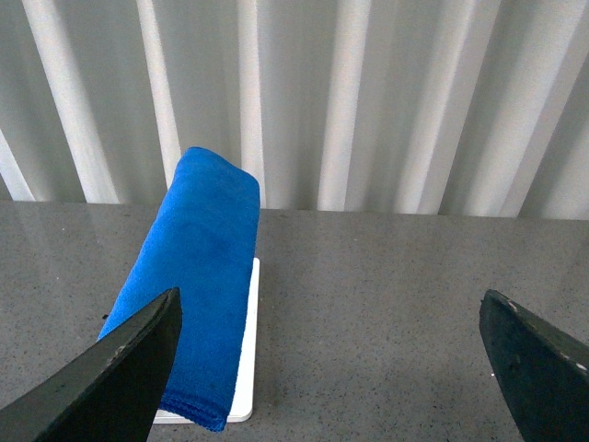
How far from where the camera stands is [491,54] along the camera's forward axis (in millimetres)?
586

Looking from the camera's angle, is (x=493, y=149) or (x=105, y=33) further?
(x=493, y=149)

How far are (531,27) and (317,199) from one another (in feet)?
1.42

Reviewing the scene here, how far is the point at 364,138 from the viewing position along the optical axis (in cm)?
63.7

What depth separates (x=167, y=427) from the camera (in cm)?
34.2

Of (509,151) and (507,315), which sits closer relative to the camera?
(507,315)

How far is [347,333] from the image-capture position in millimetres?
448

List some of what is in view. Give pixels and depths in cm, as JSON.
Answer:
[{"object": "towel", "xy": [198, 275], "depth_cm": 28.3}]

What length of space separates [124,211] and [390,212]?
51.5cm

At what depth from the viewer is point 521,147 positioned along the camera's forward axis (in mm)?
632

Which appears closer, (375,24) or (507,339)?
(507,339)

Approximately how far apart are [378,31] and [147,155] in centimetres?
45.1

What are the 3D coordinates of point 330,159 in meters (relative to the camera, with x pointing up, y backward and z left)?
(0.118, -0.650, -0.064)

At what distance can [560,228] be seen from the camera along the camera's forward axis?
27.00 inches

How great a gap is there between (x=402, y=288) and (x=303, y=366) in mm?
199

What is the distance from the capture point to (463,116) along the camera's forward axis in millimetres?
623

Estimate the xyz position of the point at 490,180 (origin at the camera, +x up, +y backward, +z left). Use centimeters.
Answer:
(8.5, -68.3, -36.8)

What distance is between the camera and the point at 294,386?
385 mm
